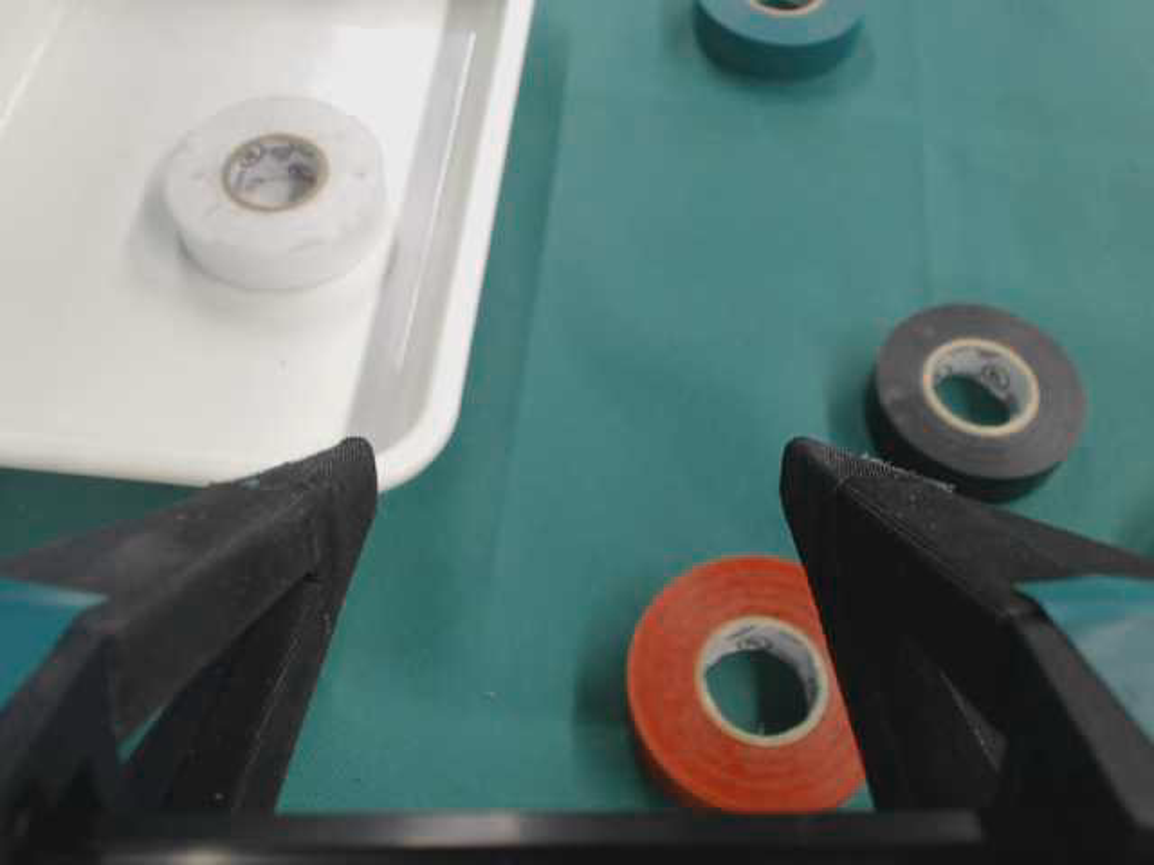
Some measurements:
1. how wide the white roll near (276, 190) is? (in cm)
7.4 centimeters
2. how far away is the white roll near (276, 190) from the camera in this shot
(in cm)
41.9 centimeters
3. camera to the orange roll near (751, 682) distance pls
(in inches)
13.0 inches
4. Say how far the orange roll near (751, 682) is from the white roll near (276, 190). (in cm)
24.2 centimeters
